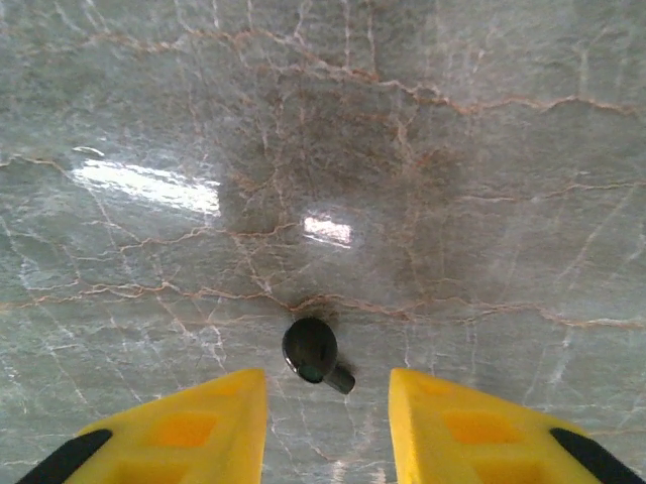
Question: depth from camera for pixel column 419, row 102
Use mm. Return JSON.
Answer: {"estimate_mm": 73}

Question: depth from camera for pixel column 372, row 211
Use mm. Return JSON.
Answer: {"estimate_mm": 86}

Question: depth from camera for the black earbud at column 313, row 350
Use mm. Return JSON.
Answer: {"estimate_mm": 98}

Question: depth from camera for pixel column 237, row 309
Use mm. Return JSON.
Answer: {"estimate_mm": 105}

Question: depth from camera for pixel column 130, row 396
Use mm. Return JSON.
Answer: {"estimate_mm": 129}

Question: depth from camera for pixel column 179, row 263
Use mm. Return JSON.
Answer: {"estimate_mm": 97}

